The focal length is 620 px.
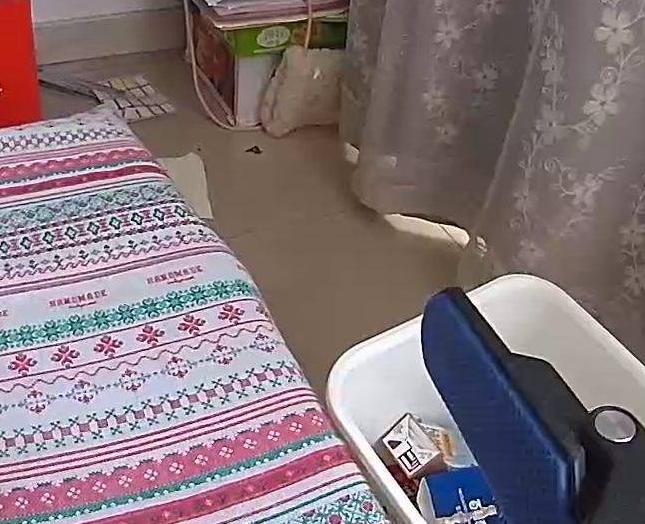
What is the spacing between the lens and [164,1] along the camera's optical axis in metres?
1.231

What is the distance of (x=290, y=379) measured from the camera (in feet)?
1.275

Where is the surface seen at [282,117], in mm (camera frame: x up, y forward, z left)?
(250, 1051, 68)

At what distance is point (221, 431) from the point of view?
1.156 ft

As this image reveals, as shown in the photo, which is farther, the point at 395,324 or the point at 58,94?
the point at 58,94

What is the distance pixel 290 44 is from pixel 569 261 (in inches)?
22.83

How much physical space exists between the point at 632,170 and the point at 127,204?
0.494 m

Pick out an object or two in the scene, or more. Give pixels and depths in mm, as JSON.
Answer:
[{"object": "white trash bin", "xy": [386, 365], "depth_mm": 435}]

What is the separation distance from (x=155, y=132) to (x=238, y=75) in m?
0.180

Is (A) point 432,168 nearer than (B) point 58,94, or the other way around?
(A) point 432,168

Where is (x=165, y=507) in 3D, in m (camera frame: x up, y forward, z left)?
(-0.137, 0.311, 0.077)

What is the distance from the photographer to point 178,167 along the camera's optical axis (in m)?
0.980

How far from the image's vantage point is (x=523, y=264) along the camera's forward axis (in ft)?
2.240

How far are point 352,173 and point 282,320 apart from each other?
26.9 cm

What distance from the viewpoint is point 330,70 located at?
0.990 metres

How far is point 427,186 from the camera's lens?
876 mm

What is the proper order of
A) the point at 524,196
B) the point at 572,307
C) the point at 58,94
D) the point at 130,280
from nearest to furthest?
the point at 130,280 → the point at 572,307 → the point at 524,196 → the point at 58,94

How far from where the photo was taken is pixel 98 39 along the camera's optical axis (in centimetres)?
120.6
